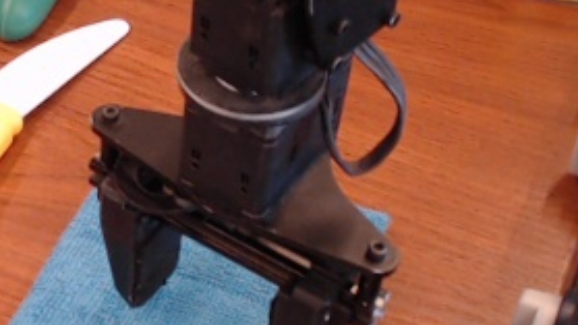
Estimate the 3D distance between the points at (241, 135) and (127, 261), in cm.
7.8
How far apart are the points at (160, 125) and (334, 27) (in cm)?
8.6
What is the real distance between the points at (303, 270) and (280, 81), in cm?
7.0
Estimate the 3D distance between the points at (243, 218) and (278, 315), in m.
0.03
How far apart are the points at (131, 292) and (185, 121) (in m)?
0.08
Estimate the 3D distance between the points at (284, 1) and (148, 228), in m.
0.11
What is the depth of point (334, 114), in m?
0.36
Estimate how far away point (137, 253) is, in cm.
39.2
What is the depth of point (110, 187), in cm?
38.0
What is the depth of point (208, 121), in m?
0.34
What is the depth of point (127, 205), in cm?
37.9
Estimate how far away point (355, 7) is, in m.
0.31
